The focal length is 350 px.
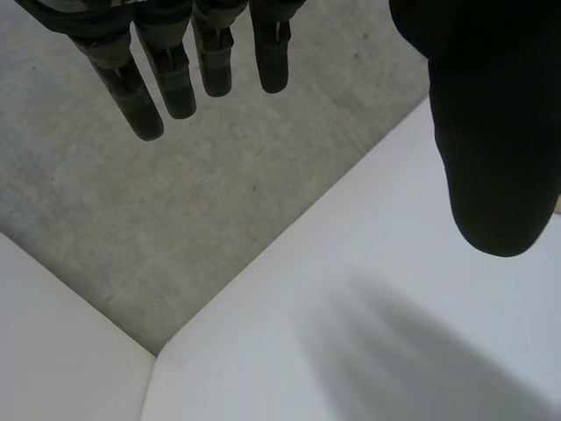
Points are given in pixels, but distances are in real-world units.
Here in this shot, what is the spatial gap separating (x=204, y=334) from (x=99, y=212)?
280 millimetres

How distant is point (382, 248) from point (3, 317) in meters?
0.49

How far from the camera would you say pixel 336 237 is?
512 mm

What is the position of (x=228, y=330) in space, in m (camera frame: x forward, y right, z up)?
(0.527, -0.081, -0.179)

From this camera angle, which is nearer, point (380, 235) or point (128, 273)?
point (380, 235)

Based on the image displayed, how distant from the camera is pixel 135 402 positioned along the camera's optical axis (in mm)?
510

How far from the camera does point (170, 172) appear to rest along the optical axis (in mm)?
609

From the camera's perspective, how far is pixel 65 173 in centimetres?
57.8

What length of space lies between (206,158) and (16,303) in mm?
355

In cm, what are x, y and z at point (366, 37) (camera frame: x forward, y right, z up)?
(63.3, 15.8, 32.6)

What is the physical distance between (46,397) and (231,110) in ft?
1.60

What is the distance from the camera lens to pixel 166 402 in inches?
19.12

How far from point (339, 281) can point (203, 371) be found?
23.4cm

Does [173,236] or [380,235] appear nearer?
[380,235]

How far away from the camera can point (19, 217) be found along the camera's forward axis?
57.6 cm

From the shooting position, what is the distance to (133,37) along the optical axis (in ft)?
1.83

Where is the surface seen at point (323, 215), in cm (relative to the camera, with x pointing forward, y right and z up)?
(59.7, 7.2, -0.3)

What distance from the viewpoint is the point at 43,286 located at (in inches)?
21.74

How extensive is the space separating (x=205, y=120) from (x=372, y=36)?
1.139 feet

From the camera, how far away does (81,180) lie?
0.58 meters
